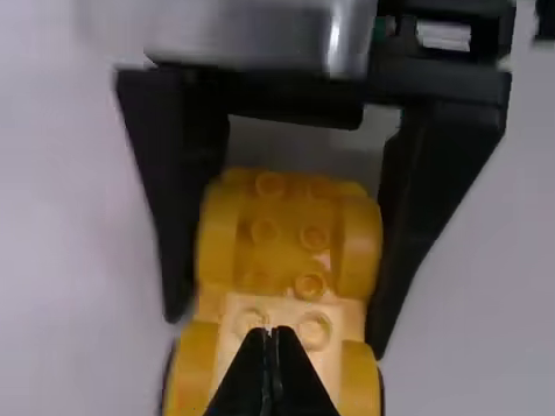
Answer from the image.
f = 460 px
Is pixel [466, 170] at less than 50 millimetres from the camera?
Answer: no
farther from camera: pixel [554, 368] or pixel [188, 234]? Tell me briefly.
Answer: Pixel [554, 368], by depth.
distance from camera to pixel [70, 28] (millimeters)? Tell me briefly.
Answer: The depth is 208 millimetres.
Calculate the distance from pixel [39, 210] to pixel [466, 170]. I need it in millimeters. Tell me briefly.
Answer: Roughly 148 millimetres in a straight line.
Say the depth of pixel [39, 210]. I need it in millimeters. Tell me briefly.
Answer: The camera is 169 millimetres from pixel [39, 210].
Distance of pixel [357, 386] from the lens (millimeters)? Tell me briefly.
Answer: Roughly 122 millimetres from the viewpoint.
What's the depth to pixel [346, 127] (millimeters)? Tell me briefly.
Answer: Approximately 166 millimetres.
